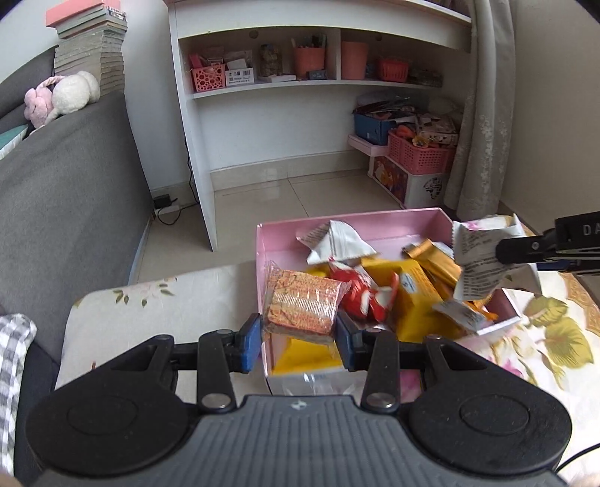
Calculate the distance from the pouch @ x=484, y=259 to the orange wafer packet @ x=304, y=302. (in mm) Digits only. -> 145
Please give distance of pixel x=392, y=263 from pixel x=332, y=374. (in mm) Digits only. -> 135
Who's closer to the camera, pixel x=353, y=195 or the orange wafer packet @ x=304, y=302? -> orange wafer packet @ x=304, y=302
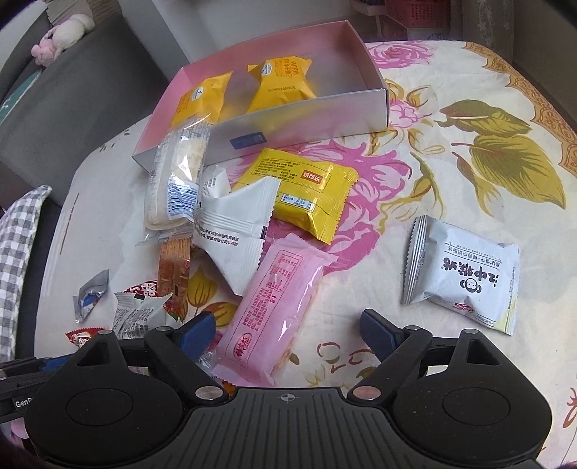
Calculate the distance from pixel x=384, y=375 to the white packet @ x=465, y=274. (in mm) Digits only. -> 110
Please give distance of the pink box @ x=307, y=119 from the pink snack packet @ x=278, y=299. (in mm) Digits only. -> 149
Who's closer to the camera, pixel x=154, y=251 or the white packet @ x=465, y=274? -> white packet @ x=465, y=274
